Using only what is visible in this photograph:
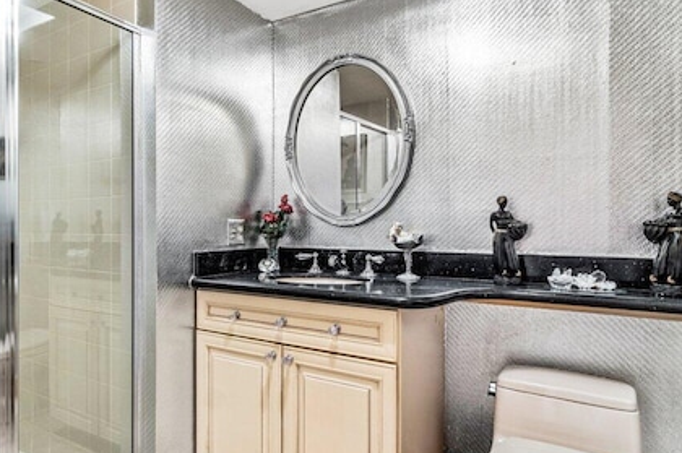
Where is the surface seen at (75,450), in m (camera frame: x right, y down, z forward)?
(-1.05, 0.88, 1.76)

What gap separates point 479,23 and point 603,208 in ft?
2.99

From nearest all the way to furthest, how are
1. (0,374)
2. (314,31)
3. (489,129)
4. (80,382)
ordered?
1. (0,374)
2. (80,382)
3. (489,129)
4. (314,31)

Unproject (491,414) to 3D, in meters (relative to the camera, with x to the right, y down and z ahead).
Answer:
(0.59, 0.76, 2.01)

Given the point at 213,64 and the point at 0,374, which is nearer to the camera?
the point at 0,374

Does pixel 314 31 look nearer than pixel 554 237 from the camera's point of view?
No

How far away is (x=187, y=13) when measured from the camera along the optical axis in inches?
80.9

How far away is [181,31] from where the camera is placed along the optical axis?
2021 mm

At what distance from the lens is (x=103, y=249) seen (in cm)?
185

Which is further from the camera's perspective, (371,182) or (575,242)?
(371,182)

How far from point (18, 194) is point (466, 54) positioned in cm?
186

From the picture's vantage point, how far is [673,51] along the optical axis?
6.18 feet

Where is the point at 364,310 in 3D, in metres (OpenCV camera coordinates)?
(0.07, 0.28, 1.62)

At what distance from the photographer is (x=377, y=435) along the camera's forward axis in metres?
1.60

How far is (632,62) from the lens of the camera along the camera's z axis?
1.93 metres

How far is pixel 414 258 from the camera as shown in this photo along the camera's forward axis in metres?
2.23

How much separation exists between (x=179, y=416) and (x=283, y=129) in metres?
1.52

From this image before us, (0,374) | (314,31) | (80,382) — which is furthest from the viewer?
(314,31)

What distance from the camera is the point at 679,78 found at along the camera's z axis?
1.87 metres

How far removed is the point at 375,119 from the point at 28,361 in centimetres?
178

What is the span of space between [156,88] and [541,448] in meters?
1.89

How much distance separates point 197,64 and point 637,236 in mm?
1886

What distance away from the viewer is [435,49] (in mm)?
2235
